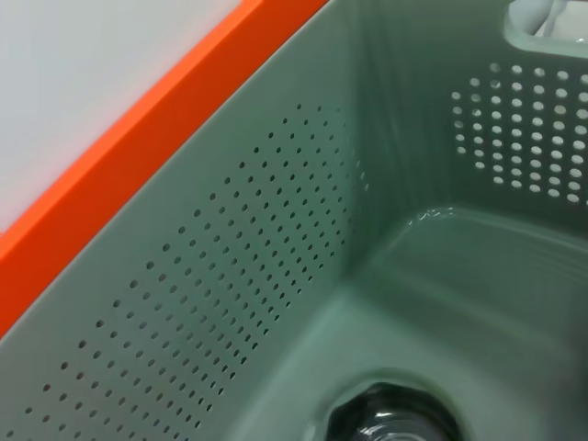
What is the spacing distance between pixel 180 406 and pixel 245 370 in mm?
43

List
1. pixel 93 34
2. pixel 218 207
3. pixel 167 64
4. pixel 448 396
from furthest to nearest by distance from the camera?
pixel 448 396 → pixel 218 207 → pixel 167 64 → pixel 93 34

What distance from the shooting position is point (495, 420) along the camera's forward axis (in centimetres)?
28.2

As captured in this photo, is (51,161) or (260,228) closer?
(51,161)

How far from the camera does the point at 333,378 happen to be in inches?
12.63

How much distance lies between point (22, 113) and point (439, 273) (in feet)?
0.79

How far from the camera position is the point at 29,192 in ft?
0.63

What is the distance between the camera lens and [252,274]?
28.3 centimetres

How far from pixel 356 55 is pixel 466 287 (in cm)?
14.8

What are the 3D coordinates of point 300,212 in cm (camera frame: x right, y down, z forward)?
(0.7, -0.6, 29.1)

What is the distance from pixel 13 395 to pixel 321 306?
0.593 feet

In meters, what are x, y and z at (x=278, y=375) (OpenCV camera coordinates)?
(-0.005, 0.089, 0.331)

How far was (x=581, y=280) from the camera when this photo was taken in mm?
305

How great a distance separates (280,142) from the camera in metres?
0.26

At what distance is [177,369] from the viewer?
0.881 ft

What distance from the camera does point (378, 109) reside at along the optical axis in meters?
0.29

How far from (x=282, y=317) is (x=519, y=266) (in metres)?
0.14

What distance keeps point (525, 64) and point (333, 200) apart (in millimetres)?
114

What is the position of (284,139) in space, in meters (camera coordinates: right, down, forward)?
(-0.002, -0.040, 0.260)

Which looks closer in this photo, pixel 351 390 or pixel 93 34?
pixel 93 34

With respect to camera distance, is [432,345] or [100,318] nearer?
[100,318]

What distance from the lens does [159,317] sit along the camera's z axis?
0.25 metres

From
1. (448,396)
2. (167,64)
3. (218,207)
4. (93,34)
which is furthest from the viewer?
(448,396)
